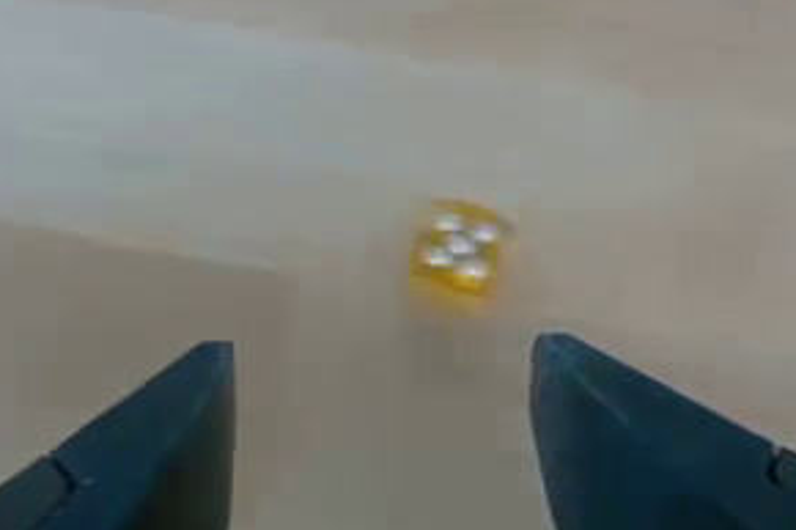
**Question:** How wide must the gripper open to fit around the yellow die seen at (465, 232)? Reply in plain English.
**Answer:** About 0.6 inches, judging by the image.

